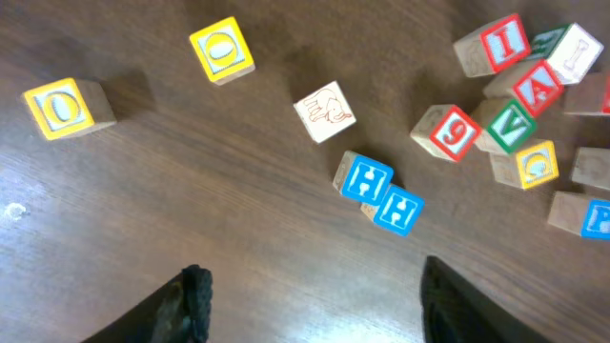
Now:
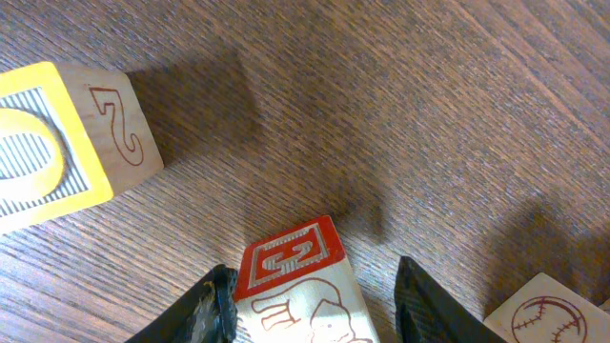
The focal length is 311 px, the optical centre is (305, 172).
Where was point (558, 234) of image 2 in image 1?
[441, 92]
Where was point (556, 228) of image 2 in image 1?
[439, 88]
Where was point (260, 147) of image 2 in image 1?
[296, 60]
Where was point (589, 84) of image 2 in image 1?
[439, 17]
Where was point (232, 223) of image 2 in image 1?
[286, 98]
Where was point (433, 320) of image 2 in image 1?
on the gripper
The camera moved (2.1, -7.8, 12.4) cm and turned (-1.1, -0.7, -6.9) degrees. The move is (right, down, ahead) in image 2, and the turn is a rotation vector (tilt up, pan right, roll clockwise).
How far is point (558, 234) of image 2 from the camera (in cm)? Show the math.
Same point in image 1: (441, 92)
Lens distortion: small
Corrected for the turn = (441, 92) rotated by (1.1, 0.7, 6.9) degrees = (455, 103)
Disparity in y = 103 - 234 = -131 px
Pixels from centre = 103 - 172 = -69 px
Depth = (focal length × move down - pixels from centre × move ahead) / disparity = (311 × (-7.8) - (-69) × 12.4) / (-131) = (-2425.8 - (-855.6)) / (-131) = -1570.2 / (-131) = 12.0 cm
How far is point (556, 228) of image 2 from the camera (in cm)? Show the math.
Same point in image 1: (439, 88)
Lens distortion: small
Corrected for the turn = (439, 88) rotated by (1.1, 0.7, 6.9) degrees = (454, 98)
Disparity in y = 98 - 228 = -130 px
Pixels from centre = 98 - 172 = -74 px
Depth = (focal length × move down - pixels from centre × move ahead) / disparity = (311 × (-7.8) - (-74) × 12.4) / (-130) = (-2425.8 - (-917.6)) / (-130) = -1508.2 / (-130) = 11.6 cm
